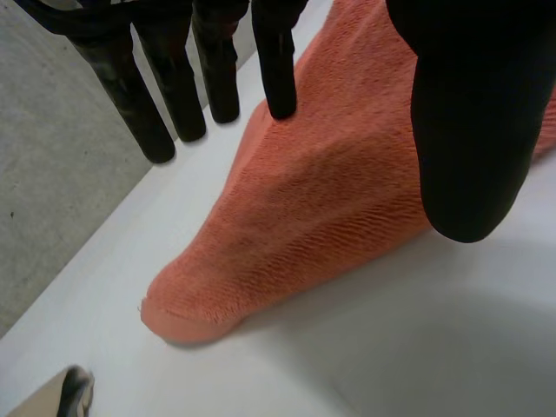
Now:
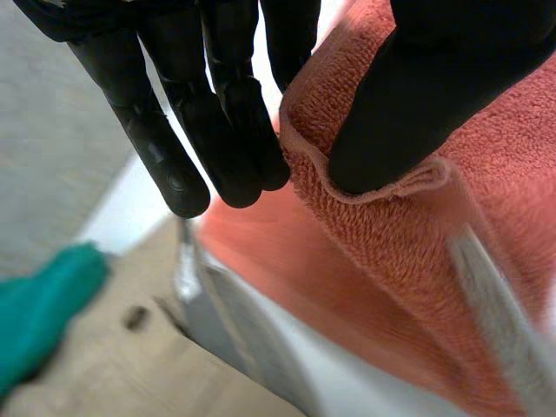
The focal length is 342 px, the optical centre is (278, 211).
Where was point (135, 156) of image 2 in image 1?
[82, 248]
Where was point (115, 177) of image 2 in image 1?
[53, 274]
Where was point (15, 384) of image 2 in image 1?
out of view
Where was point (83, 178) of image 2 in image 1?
[9, 275]
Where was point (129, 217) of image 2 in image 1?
[37, 345]
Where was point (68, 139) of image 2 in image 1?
out of view
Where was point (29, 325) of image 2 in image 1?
out of view
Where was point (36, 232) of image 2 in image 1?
out of view
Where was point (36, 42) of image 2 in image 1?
out of view
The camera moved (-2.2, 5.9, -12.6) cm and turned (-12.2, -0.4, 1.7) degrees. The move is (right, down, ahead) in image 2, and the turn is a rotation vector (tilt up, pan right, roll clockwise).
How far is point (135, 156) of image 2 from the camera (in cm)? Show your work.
In image 1: (82, 248)
Lens distortion: small
With the camera's turn undone = (82, 248) rotated by (12.2, 0.4, -1.7) degrees = (86, 181)
Shift in x = 86 - 135 = -49 px
Pixels from centre = 86 - 278 = -192 px
Depth = (focal length * move right - pixels from centre * move ahead) / shift = (342 * (-2.2) - (-192) * (-12.6)) / (-49) = (-752.4 - 2419.2) / (-49) = -3171.6 / (-49) = 64.7 cm
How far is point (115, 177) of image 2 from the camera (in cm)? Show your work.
In image 1: (53, 274)
Lens distortion: small
With the camera's turn undone = (53, 274) rotated by (12.2, 0.4, -1.7) degrees = (61, 207)
Shift in x = 61 - 115 = -54 px
Pixels from centre = 61 - 278 = -217 px
Depth = (focal length * move right - pixels from centre * move ahead) / shift = (342 * (-2.2) - (-217) * (-12.6)) / (-54) = (-752.4 - 2734.2) / (-54) = -3486.6 / (-54) = 64.6 cm
